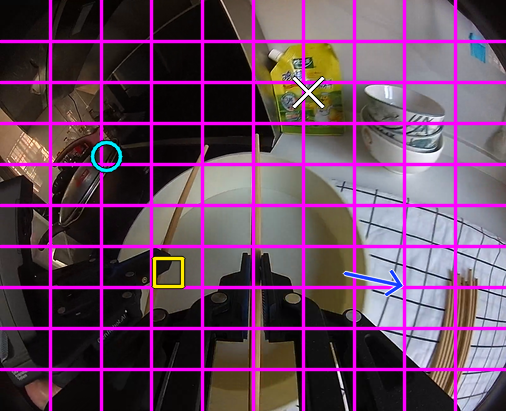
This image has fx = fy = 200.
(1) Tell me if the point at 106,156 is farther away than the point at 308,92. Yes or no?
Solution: No.
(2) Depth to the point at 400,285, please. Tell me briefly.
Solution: Around 6.5 inches.
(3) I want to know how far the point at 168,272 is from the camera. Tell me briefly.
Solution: 9.7 inches, roughly.
